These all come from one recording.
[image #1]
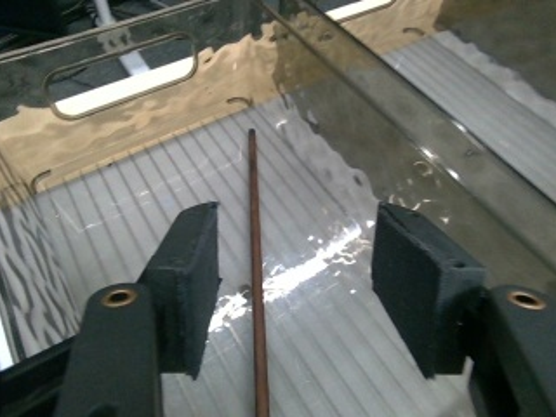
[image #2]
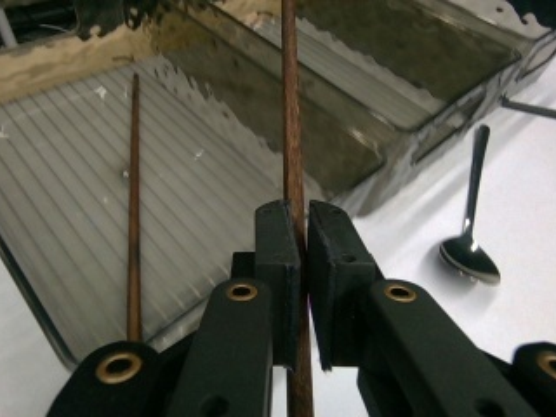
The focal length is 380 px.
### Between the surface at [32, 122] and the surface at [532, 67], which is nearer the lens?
the surface at [32, 122]

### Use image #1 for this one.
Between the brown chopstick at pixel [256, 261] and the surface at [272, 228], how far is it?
2.3cm

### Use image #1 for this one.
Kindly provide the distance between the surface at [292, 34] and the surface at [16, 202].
15.9cm

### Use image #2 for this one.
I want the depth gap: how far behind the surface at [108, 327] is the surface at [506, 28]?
10.7cm

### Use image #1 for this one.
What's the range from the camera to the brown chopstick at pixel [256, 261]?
19.7cm

